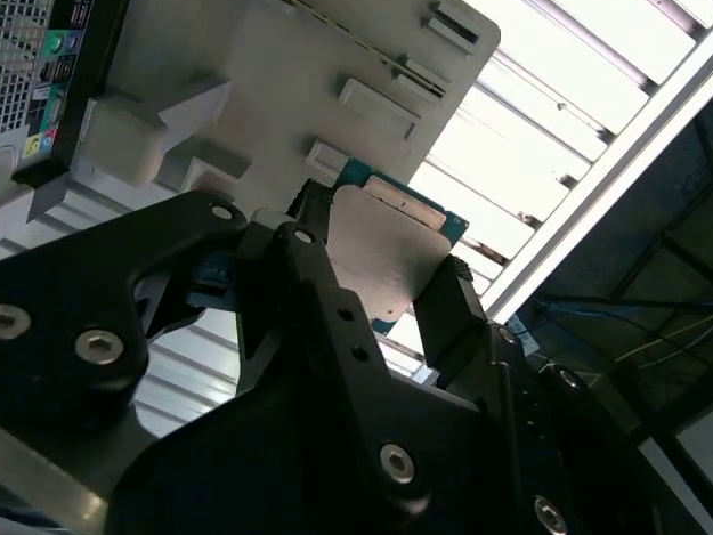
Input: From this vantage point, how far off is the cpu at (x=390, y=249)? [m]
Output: About 0.150 metres
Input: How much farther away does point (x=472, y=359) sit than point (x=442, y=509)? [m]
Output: About 0.051 metres
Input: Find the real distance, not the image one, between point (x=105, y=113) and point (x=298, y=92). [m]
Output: About 0.150 metres
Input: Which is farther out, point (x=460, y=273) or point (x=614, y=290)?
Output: Point (x=614, y=290)
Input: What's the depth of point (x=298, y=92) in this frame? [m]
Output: About 0.304 metres
